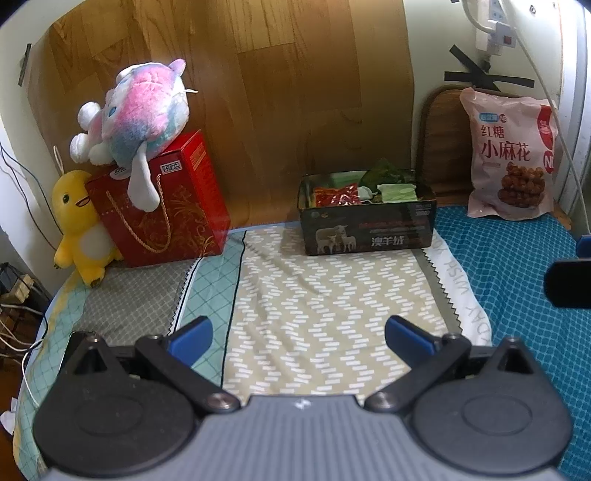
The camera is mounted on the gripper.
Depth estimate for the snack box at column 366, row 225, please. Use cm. 37 cm
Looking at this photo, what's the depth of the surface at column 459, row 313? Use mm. 283 mm
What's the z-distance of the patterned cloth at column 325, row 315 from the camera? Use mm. 322 mm
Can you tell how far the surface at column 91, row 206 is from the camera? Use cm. 36 cm
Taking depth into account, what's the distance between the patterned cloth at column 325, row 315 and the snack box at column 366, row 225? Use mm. 134 mm
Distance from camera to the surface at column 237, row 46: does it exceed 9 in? yep
